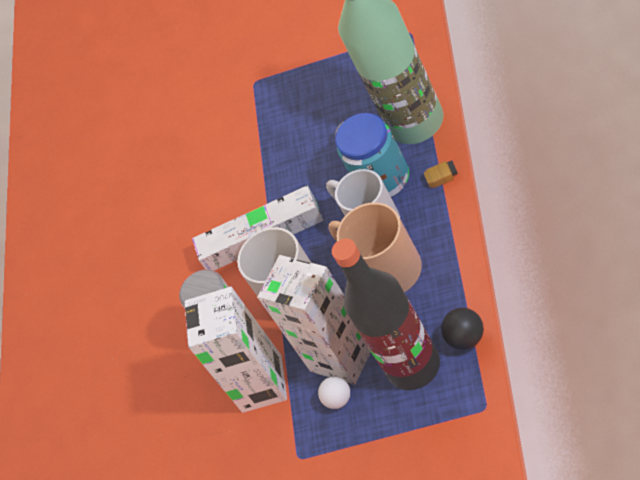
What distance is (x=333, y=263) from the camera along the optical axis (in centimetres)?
228.6

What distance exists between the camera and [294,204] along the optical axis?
2.318 metres

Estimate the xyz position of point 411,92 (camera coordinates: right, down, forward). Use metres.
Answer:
(0.130, -0.210, 2.266)

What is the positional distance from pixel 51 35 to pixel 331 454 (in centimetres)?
100.7

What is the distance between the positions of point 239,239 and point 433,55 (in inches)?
16.56

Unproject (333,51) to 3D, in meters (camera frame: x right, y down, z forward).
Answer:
(0.021, -0.296, 2.506)

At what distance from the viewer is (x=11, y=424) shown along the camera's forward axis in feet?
7.621

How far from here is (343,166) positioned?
93.51 inches

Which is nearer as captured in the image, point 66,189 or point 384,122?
point 384,122

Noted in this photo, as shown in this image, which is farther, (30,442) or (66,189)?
(66,189)

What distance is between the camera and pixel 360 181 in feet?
7.443

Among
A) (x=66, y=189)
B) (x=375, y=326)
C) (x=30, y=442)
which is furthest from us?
(x=66, y=189)

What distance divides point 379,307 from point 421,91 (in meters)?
0.432

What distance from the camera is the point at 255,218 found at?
2328mm

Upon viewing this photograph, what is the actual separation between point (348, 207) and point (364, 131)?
4.52 inches

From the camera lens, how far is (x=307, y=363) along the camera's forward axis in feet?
7.141

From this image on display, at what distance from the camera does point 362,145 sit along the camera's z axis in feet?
7.326
